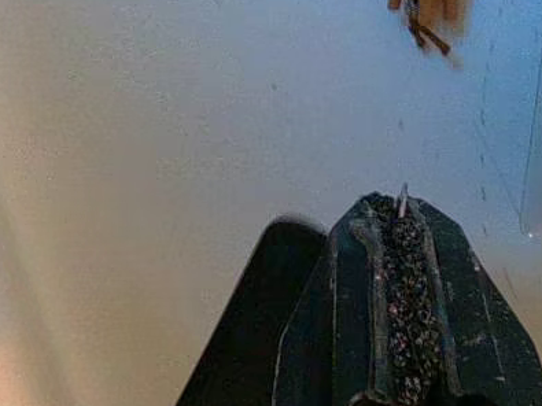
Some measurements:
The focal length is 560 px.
1. Find the real distance, not the image one, between pixel (x=209, y=13) and pixel (x=476, y=133).
Approx. 13.3 cm
2. Find the real distance, not the image one, between pixel (x=472, y=151) and pixel (x=389, y=33).
Approx. 4.5 cm
3. Find the real distance, not the image one, between pixel (x=471, y=168) and pixel (x=519, y=331).
Approx. 9.3 cm
4. Given pixel (x=472, y=151) and pixel (x=439, y=232), return the one farther from the camera.
Pixel (x=472, y=151)
5. Estimate depth: pixel (x=476, y=133).
Approx. 15.5 cm
